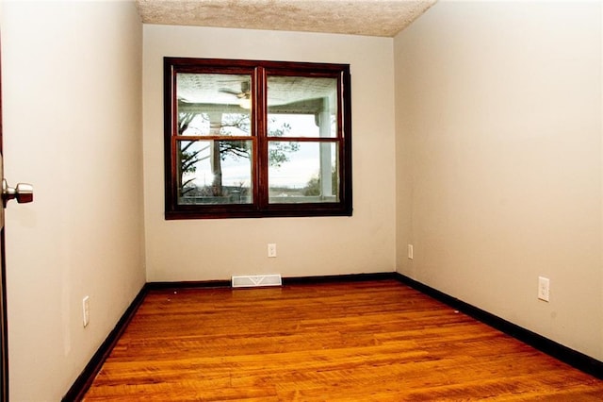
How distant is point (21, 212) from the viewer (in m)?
1.30

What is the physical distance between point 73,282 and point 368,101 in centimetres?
309

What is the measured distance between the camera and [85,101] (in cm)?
197

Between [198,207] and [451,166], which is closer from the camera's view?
[451,166]

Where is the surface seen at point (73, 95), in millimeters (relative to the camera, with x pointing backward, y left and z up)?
(-1796, 965, 444)

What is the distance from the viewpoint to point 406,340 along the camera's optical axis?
2.43m

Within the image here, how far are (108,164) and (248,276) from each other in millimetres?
1802

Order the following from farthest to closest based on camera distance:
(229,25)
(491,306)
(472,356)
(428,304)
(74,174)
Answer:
(229,25) → (428,304) → (491,306) → (472,356) → (74,174)

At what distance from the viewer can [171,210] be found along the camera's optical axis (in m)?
3.75

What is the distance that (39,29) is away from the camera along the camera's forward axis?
4.73 feet

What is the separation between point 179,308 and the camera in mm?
3154

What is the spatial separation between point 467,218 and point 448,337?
859 millimetres

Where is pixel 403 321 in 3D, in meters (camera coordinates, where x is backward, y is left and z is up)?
(-2.79, -0.67, -0.79)

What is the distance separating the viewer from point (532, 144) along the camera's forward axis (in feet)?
7.55

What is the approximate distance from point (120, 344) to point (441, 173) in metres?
2.48

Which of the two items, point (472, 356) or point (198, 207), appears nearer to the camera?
point (472, 356)

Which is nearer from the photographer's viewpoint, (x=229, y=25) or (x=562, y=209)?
(x=562, y=209)

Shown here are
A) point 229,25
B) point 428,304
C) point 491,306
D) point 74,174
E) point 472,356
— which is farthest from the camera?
point 229,25

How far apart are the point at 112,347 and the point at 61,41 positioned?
1565 millimetres

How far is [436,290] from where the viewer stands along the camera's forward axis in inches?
132

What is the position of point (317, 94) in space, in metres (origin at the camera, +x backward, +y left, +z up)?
(-4.04, -0.16, 1.01)

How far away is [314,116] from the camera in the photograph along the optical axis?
158 inches

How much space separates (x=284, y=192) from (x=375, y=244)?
1.02 metres
